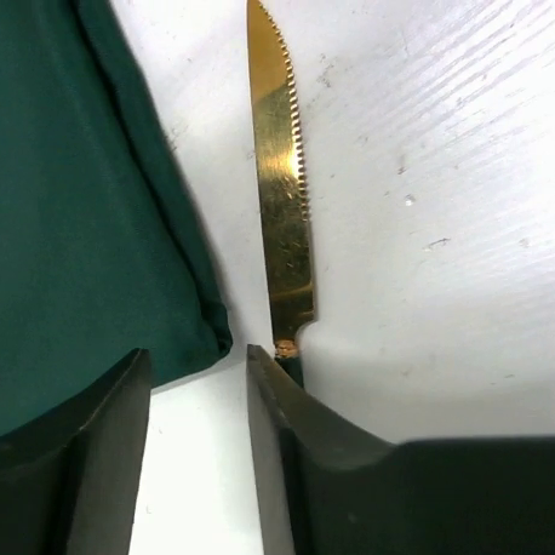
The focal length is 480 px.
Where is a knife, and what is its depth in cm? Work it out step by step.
Position in the image: (273, 81)
Endpoints: (259, 194), (305, 190)
Apparent span = √((305 − 259)² + (194 − 190)²) = 46 px
Physical span ≈ 1.5 cm
Distance from the camera = focal length × physical span ÷ apparent span = 480 × 1.5 ÷ 46 = 15.7 cm
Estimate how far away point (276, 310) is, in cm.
16.1
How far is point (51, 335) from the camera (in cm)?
23.7
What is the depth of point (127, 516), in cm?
11.1
